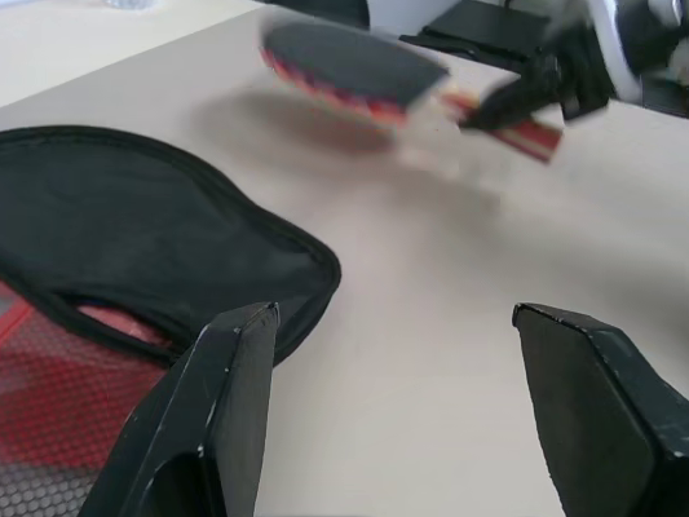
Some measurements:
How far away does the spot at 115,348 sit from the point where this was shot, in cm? ~22.5 cm.
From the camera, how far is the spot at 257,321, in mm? ~84 mm.
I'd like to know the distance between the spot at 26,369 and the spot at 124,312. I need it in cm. ~4.7 cm.
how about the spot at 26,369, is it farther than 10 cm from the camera Yes.
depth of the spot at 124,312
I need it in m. ~0.243 m.
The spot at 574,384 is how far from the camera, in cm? ~7.7 cm.
